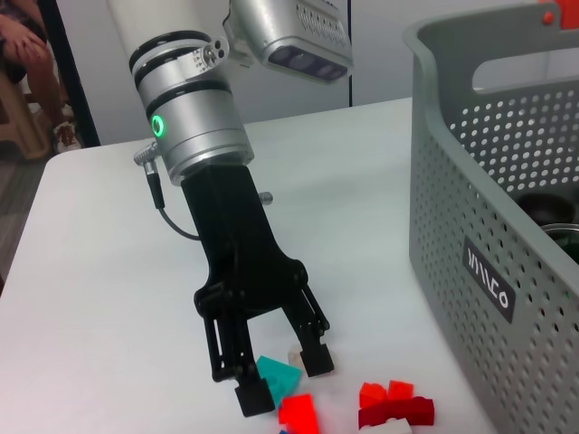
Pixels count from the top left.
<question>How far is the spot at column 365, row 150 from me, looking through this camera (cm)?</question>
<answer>Roughly 64.4 cm from the viewpoint.</answer>
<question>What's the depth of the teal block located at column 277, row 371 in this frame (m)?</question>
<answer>0.382 m or so.</answer>
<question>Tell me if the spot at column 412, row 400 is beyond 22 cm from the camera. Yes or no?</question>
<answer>yes</answer>
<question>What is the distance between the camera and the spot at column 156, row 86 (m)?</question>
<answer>Depth: 0.335 m.</answer>
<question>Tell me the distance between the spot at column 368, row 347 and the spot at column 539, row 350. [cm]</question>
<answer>15.7 cm</answer>
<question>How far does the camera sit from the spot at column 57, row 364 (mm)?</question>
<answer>The camera is 418 mm from the spot at column 57, row 364.</answer>
